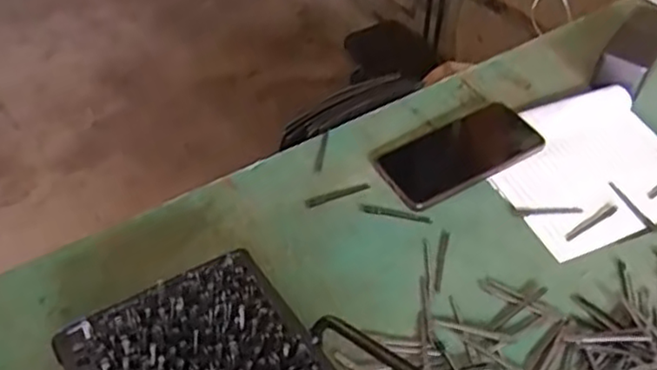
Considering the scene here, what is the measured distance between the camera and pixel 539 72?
77.3cm

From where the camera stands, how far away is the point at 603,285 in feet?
1.859

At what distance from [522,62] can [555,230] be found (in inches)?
10.24

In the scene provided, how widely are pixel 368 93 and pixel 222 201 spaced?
0.216 m

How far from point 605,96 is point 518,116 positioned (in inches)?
4.48

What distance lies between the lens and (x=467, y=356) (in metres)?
0.512

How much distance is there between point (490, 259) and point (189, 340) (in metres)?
0.277

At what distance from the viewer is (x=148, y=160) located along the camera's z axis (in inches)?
62.09

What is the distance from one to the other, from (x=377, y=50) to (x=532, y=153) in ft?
3.281

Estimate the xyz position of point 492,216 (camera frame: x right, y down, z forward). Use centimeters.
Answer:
(15.3, 3.0, 61.9)

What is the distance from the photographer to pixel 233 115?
1654 millimetres

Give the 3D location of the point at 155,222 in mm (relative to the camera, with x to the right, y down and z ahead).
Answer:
(-155, 34, 595)

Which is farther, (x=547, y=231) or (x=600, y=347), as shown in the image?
(x=547, y=231)

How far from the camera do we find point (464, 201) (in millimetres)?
628

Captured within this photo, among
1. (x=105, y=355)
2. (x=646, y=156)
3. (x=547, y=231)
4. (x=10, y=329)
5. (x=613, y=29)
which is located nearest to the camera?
(x=105, y=355)

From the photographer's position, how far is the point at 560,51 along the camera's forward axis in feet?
2.618

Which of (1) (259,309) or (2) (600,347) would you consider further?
(2) (600,347)

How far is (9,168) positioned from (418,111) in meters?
1.134

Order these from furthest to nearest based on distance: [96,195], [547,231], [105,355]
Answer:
[96,195] > [547,231] > [105,355]

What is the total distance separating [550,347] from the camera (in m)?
0.519

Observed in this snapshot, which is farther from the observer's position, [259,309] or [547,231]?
[547,231]

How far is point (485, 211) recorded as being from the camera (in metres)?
0.622

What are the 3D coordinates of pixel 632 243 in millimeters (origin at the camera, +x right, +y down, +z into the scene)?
(275, 53, 599)
